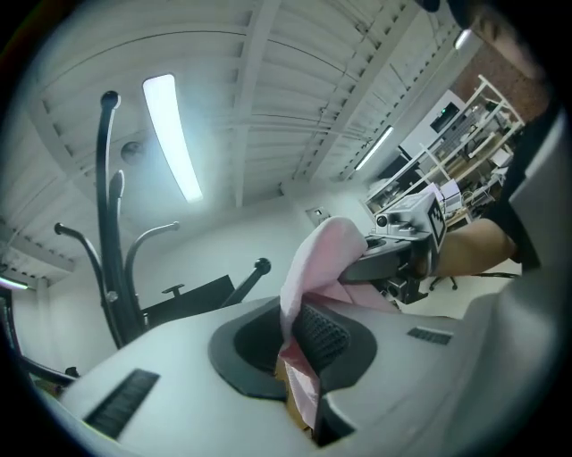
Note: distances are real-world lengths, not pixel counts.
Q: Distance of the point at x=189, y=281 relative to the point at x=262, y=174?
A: 1.918 meters
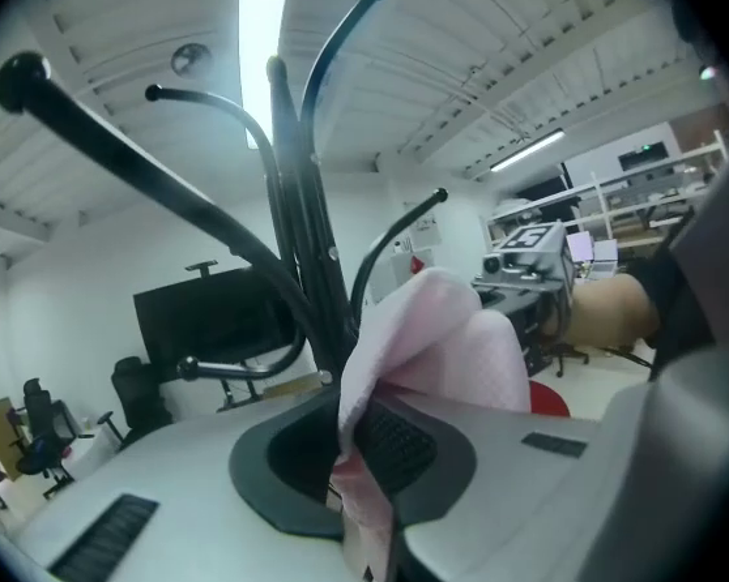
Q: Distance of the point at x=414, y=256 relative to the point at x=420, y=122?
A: 1.547 meters
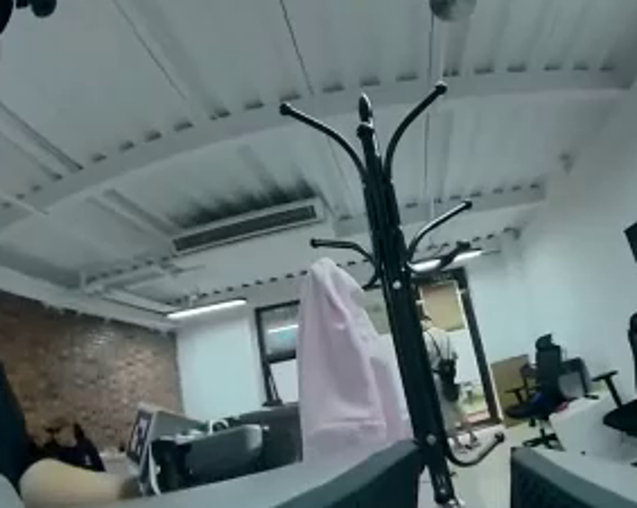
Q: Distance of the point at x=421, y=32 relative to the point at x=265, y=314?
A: 4.339 meters
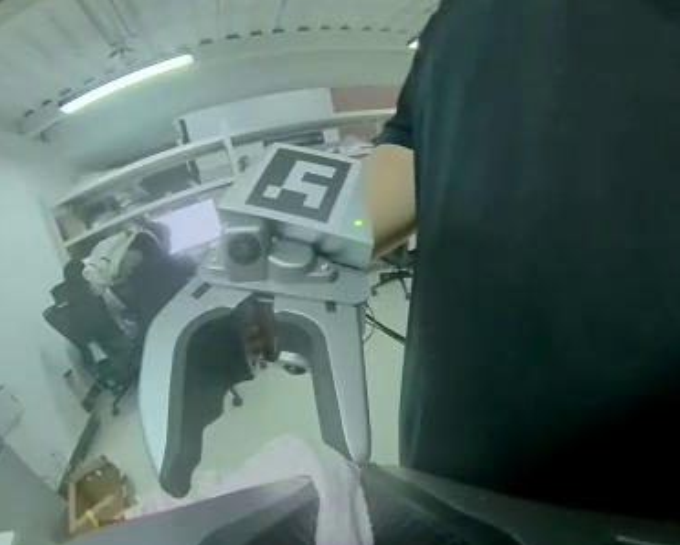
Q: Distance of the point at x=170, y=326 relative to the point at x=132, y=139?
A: 4.506 meters
